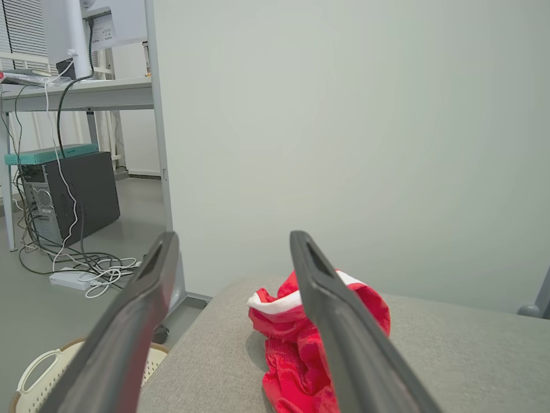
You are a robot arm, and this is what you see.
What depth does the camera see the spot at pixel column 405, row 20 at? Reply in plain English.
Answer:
The camera is 597mm from the spot at pixel column 405, row 20.
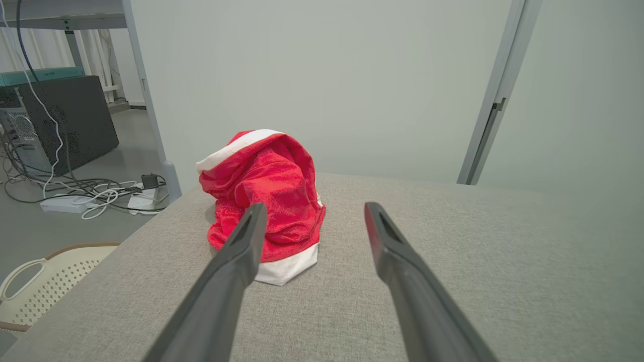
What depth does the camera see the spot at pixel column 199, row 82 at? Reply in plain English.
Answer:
The camera is 705mm from the spot at pixel column 199, row 82.
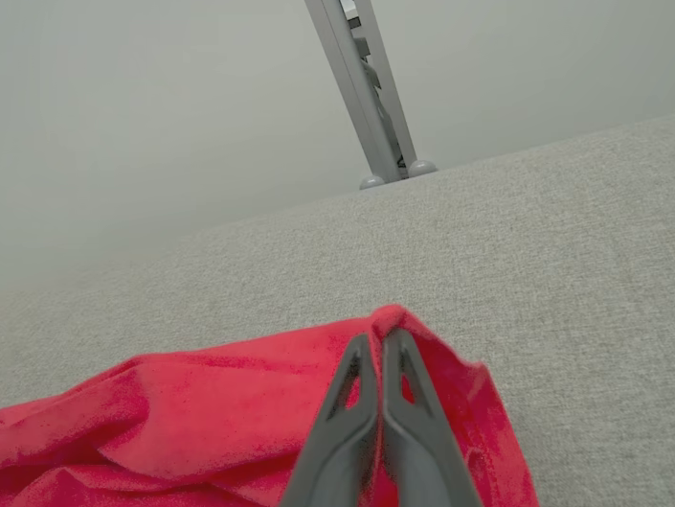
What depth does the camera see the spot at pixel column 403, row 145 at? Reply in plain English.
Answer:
The camera is 649mm from the spot at pixel column 403, row 145.
